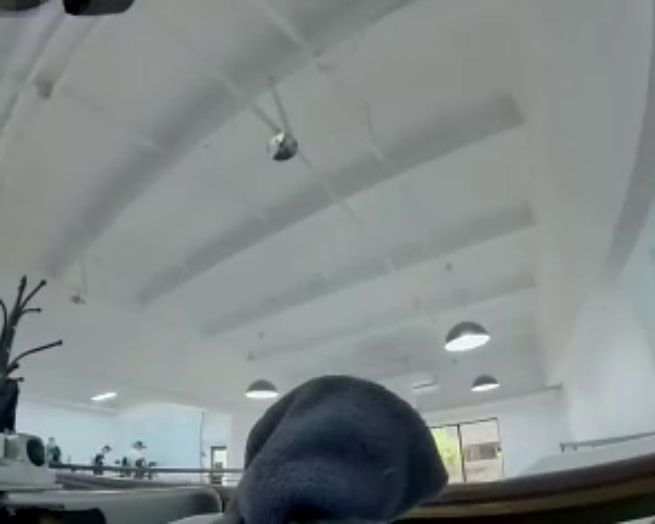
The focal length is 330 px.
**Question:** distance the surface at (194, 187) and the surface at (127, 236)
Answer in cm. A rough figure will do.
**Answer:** Looks like 141 centimeters.

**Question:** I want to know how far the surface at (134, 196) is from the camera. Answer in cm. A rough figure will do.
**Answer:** Around 362 centimeters.

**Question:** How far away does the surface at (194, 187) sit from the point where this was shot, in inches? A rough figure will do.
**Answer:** Around 160 inches.

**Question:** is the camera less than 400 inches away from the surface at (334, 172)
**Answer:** Yes

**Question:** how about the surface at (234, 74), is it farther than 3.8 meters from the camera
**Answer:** No

